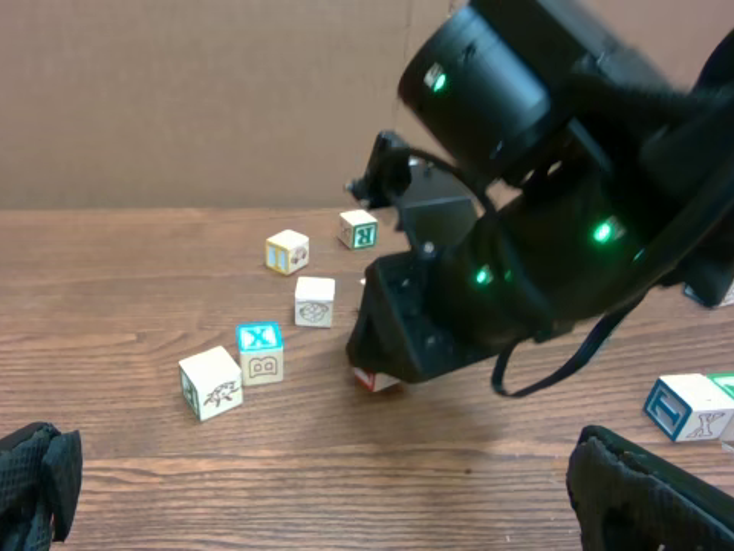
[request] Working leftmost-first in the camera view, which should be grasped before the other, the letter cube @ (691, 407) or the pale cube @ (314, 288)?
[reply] the pale cube
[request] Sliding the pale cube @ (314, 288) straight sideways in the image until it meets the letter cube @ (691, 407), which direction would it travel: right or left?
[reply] right
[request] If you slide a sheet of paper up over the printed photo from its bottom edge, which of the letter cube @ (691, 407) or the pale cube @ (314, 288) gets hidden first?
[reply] the letter cube
